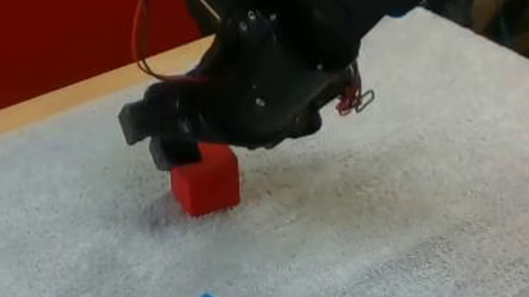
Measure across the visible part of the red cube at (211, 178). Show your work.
Actual span ≈ 4.8 cm
Endpoints: (170, 182), (239, 176)
Span in pixels = √((239 - 170)² + (182 - 176)²) = 69 px
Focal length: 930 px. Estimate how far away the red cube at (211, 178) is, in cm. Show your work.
Depth = focal length · actual span / span in pixels = 930 · 4.8 / 69 = 64.7 cm
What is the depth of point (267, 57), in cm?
49.9
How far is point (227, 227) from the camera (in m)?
0.649
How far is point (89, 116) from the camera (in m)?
0.760
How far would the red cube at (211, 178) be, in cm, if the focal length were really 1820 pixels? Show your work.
Depth = focal length · actual span / span in pixels = 1820 · 4.8 / 69 = 126.6 cm
